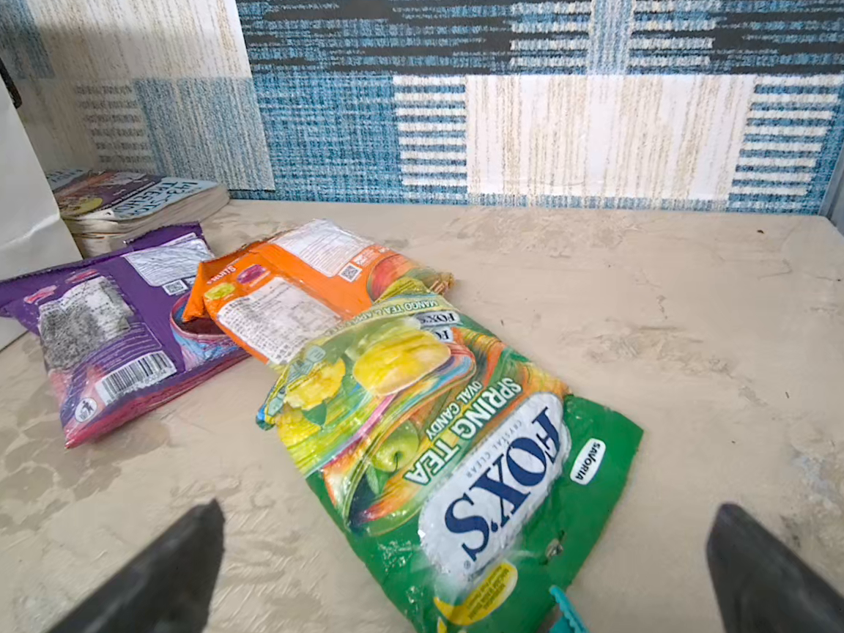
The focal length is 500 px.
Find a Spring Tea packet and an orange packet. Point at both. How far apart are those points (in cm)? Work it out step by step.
Spring Tea packet: pixel (466, 469), depth ≈ 21.0 cm
Orange packet: pixel (305, 279), depth ≈ 32.7 cm
Offset across the image ≈ 12.8 cm
Depth offset = 32.7 - 21.0 = 11.7 cm
Straight-line distance = √(offset across the image² + depth offset²) = √(12.8² + 11.7²) = 17.3 cm
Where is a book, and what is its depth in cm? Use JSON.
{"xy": [114, 206], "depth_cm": 43.4}
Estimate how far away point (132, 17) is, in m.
0.473
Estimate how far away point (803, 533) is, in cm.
21.6
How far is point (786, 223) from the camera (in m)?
0.428
